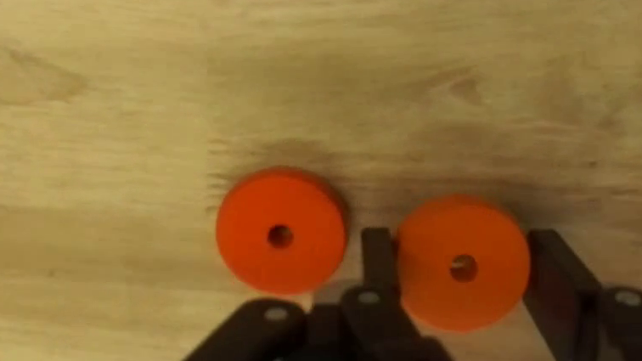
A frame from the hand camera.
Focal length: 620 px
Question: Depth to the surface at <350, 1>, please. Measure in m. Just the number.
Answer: 0.161

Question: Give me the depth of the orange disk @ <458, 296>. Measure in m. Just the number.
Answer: 0.159

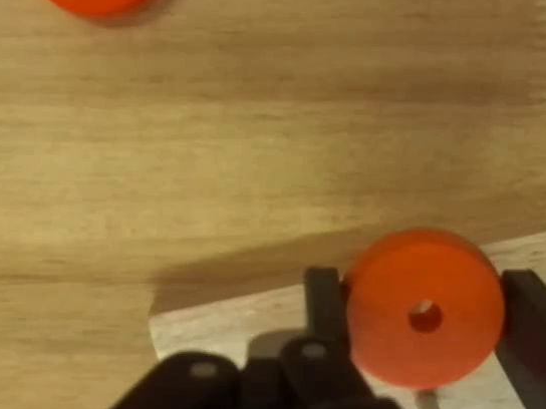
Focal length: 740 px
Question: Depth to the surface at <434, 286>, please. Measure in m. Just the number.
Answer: 0.157

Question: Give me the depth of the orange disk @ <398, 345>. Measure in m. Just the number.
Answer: 0.158

